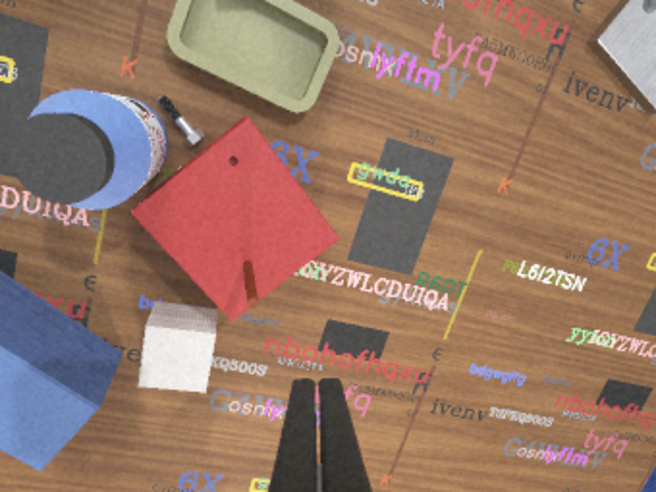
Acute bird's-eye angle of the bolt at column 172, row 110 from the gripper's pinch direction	55°
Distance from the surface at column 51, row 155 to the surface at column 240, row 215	9.0 cm
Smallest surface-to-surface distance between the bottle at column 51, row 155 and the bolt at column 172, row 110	0.4 cm
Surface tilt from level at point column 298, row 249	0°
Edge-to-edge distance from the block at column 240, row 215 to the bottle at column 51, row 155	0.5 cm
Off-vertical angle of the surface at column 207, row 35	90°
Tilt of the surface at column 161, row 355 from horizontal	0°
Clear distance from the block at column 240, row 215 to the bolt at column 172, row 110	0.5 cm
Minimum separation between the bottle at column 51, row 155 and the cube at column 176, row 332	7.1 cm
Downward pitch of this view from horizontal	71°
